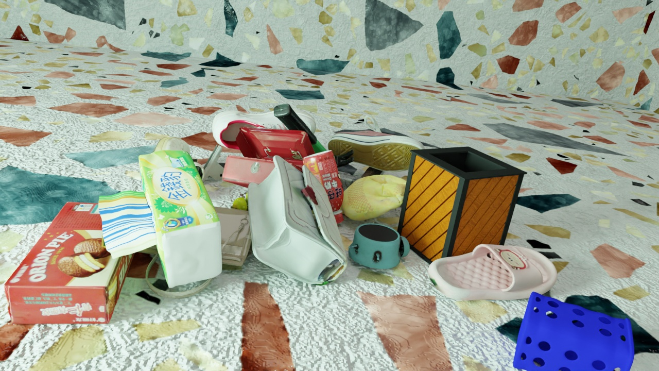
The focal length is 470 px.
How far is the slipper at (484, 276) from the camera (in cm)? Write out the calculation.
Edge pixels: (428, 273), (556, 271)
Actual size parallel to the image plane ≈ 20.5 cm
Size in the image = √((556 - 428)² + (273 - 271)²) = 128 px
Distance from the camera = focal length · actual size / size in the image = 470 · 20.5 / 128 = 75.3 cm
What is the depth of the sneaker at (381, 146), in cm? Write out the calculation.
Edge pixels: (335, 132), (408, 168)
Actual size parallel to the image plane ≈ 19.5 cm
Size in the image = √((408 - 335)² + (168 - 132)²) = 81 px
Distance from the camera = focal length · actual size / size in the image = 470 · 19.5 / 81 = 113.1 cm
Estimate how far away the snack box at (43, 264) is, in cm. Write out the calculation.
Edge pixels: (7, 279), (125, 278)
Actual size parallel to the image plane ≈ 16.7 cm
Size in the image = √((125 - 7)² + (279 - 278)²) = 118 px
Distance from the camera = focal length · actual size / size in the image = 470 · 16.7 / 118 = 66.5 cm
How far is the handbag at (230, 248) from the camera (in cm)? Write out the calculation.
Edge pixels: (151, 290), (248, 214)
Actual size parallel to the image plane ≈ 19.0 cm
Size in the image = √((248 - 151)² + (290 - 214)²) = 123 px
Distance from the camera = focal length · actual size / size in the image = 470 · 19.0 / 123 = 72.6 cm
